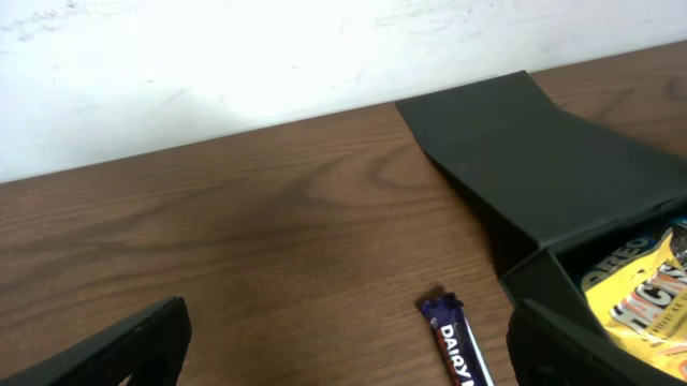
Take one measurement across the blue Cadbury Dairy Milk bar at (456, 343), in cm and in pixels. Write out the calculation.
Real span ≈ 3.0 cm
Opposite edges: (441, 350), (474, 337)
Span in pixels = √((474 - 441)² + (350 - 337)²) = 35 px
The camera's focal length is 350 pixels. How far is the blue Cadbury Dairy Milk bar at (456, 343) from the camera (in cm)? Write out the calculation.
Depth = focal length × real span / span in pixels = 350 × 3.0 / 35 = 30.0 cm
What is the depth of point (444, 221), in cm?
36.3
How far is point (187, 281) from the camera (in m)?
0.32
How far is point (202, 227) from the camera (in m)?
0.35
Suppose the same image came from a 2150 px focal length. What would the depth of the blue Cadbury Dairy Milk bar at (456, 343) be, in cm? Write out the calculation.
Depth = focal length × real span / span in pixels = 2150 × 3.0 / 35 = 184.3 cm
